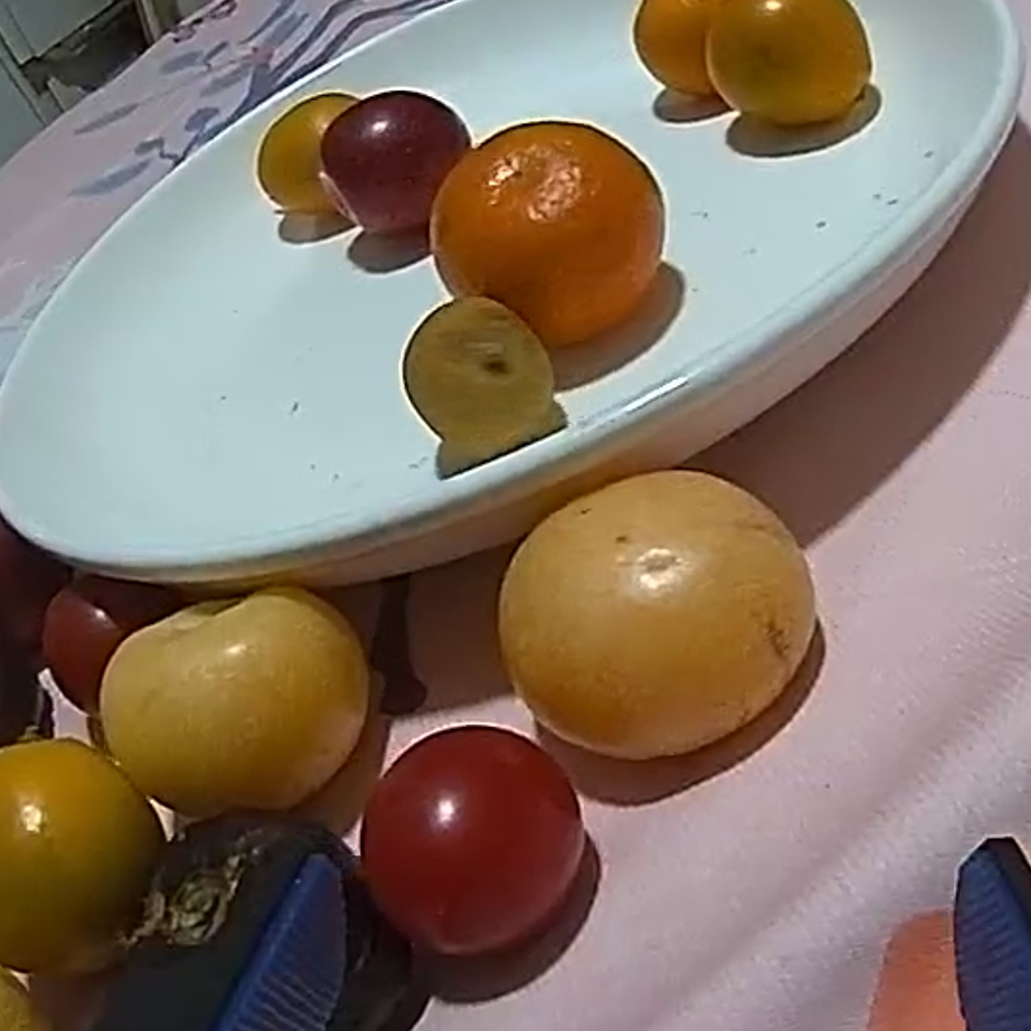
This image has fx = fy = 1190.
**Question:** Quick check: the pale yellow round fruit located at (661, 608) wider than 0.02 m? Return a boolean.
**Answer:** true

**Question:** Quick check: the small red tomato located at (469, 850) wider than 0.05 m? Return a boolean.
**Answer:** false

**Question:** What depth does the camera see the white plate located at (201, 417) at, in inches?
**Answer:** 10.7

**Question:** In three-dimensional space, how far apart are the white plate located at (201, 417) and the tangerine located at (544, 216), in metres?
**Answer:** 0.112

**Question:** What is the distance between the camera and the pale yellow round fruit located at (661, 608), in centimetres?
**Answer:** 15.3

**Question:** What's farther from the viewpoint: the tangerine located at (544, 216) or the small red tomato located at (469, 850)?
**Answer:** tangerine

